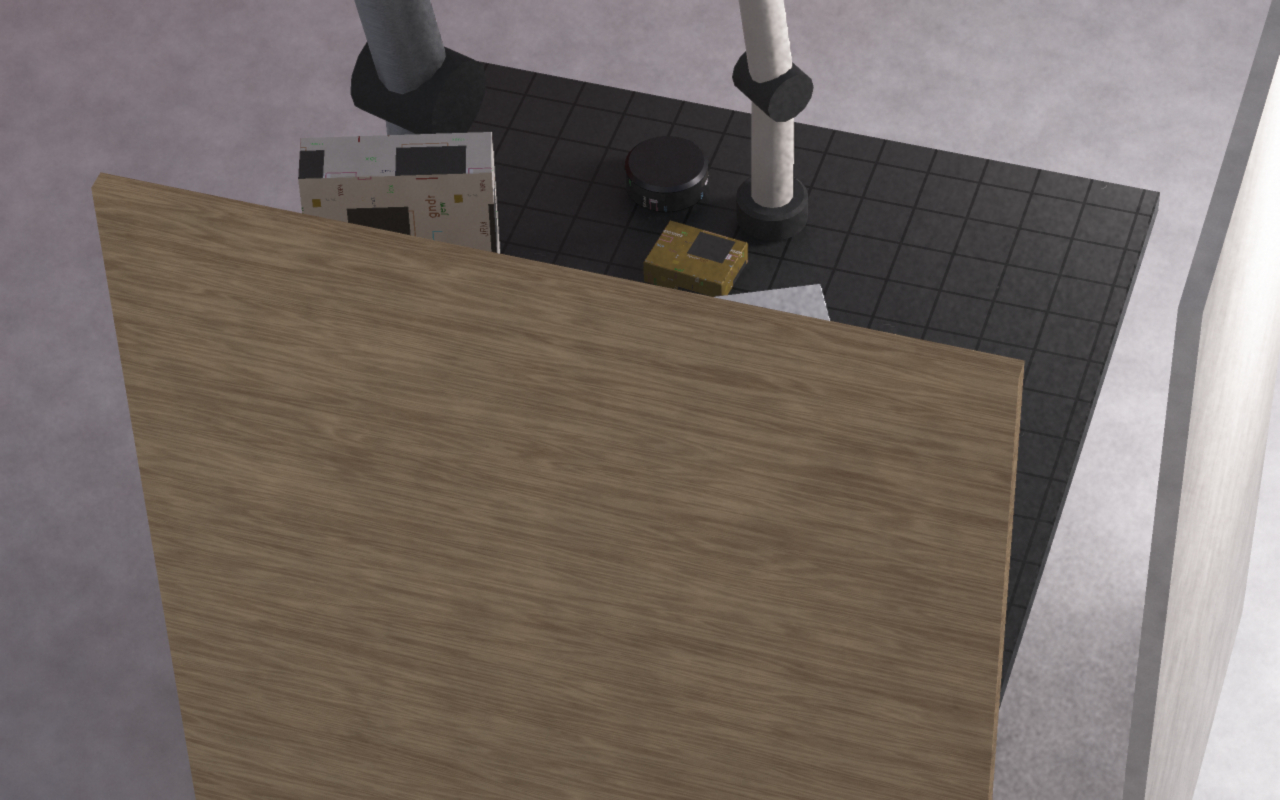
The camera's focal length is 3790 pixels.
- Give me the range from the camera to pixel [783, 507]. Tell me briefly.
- About 3.20 m from the camera.
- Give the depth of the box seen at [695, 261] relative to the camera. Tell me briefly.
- Estimated at 3.75 m.
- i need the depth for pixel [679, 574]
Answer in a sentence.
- It's roughly 3.30 m from the lens.
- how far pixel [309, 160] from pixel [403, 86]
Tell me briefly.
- Roughly 0.21 m.
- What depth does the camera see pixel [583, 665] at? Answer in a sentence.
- It's roughly 3.44 m from the lens.
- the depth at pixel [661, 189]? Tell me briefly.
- Looks like 3.82 m.
